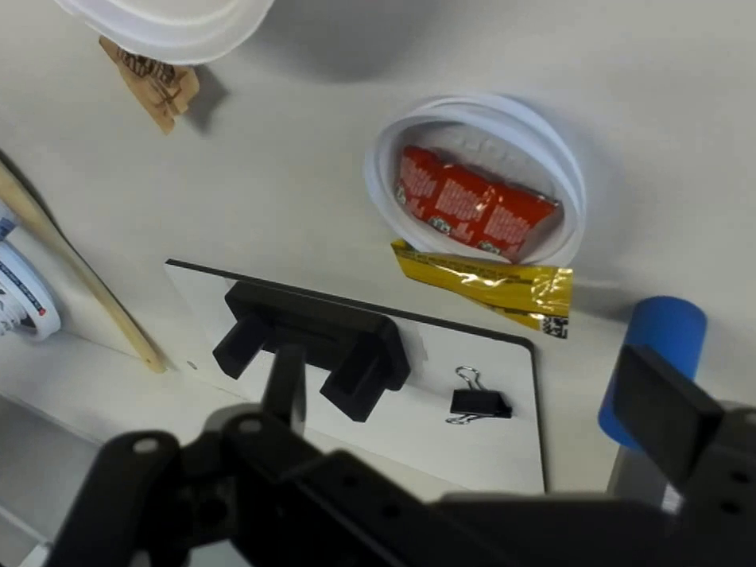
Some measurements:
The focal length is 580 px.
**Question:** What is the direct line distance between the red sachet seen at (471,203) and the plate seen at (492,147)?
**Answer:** 26 millimetres.

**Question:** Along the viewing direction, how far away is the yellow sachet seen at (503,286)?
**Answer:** 259 millimetres.

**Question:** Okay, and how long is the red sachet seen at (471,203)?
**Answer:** 67 millimetres.

